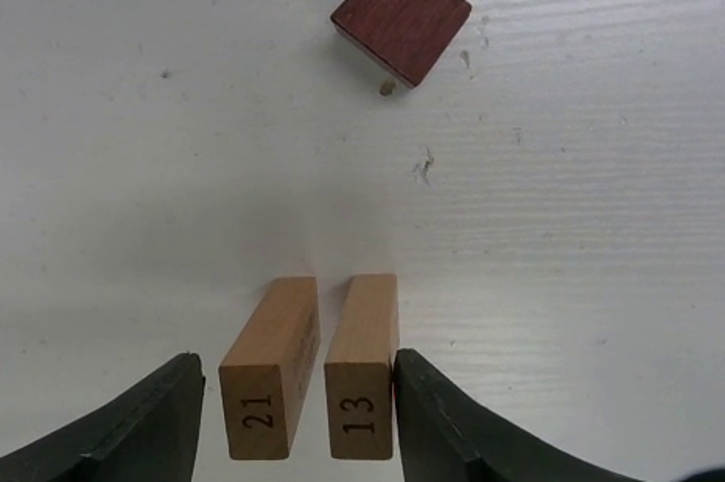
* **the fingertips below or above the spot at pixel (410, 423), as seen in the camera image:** above
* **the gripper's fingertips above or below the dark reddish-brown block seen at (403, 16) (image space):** below
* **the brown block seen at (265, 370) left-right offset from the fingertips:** 7mm to the left
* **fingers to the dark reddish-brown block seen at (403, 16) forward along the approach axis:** 83mm
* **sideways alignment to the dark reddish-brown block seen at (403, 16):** 29mm to the right
